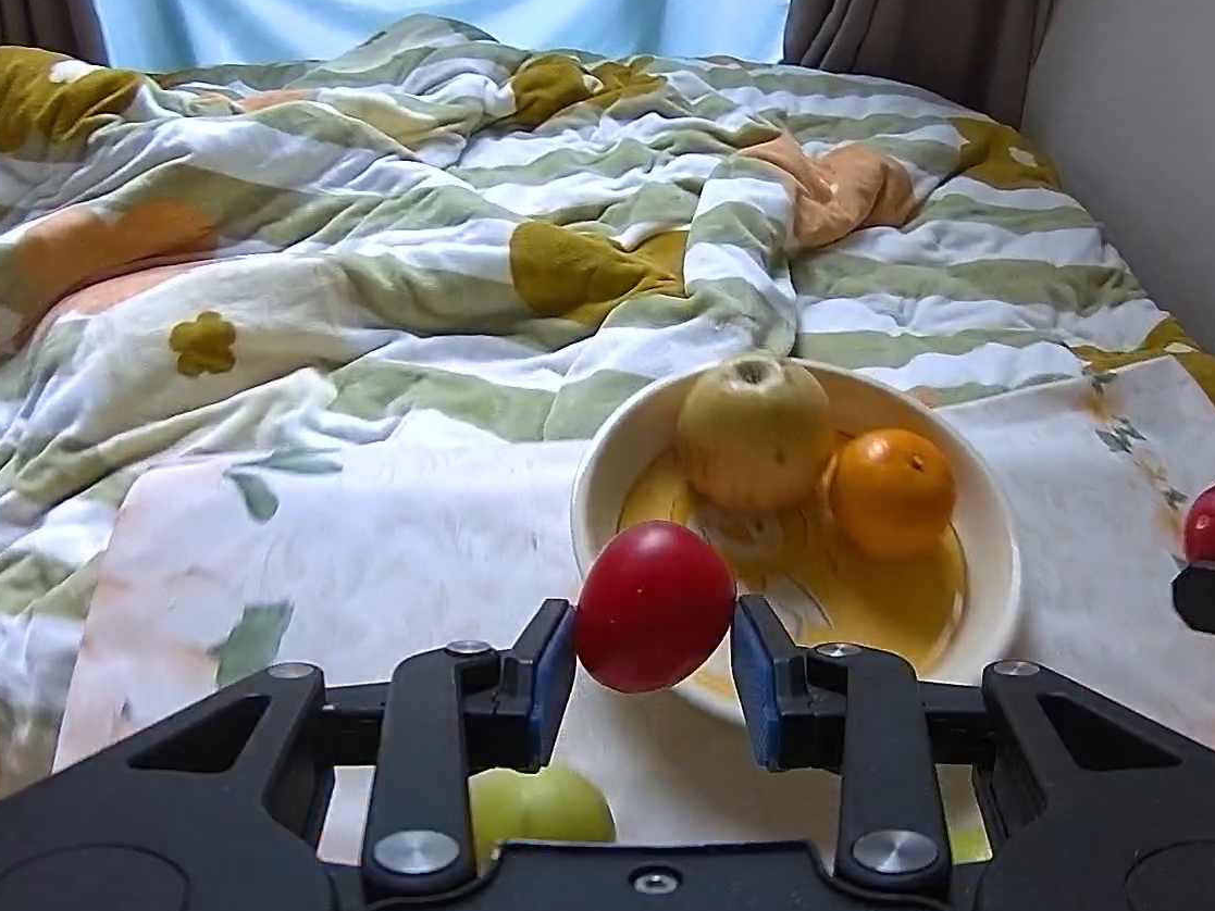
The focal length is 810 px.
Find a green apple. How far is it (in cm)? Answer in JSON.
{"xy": [555, 806], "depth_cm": 23.0}
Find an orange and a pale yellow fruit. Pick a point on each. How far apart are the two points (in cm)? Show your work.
Orange: at (893, 487), depth ≈ 32.5 cm
Pale yellow fruit: at (754, 423), depth ≈ 33.2 cm
Difference in the image plane ≈ 6.3 cm
Depth difference = 33.2 − 32.5 = 0.7 cm
Distance = √(difference in the image plane² + depth difference²) = √(6.3² + 0.7²) = 6.3 cm
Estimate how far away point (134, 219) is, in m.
0.691
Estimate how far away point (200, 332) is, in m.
0.632
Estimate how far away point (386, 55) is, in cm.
105.8
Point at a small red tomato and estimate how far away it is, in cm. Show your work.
Location: (657, 595)
Opposite edges: (597, 557), (702, 662)
Size in the image = √((702 − 597)² + (662 − 557)²) = 148 px
Physical size ≈ 2.7 cm
Depth = focal length × physical size ÷ size in the image = 810 × 2.7 ÷ 148 = 14.8 cm
